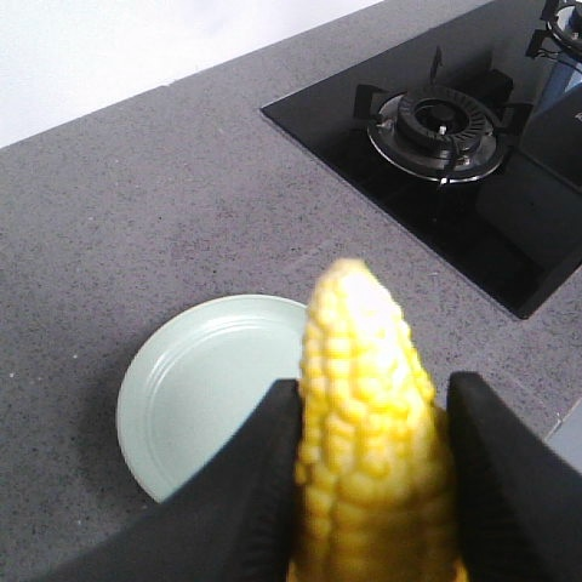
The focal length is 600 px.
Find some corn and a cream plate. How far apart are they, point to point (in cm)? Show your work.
Corn: pixel (376, 479), depth ≈ 9.1 cm
Cream plate: pixel (200, 375), depth ≈ 50.5 cm
Gap across the image ≈ 15.9 cm
Depth gap = 50.5 - 9.1 = 41.4 cm
Distance = √(gap across the image² + depth gap²) = √(15.9² + 41.4²) = 44.3 cm
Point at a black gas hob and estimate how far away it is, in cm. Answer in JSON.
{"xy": [511, 132], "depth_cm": 78.7}
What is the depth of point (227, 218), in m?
0.63
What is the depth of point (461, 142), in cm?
71.7
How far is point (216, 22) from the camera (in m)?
0.75
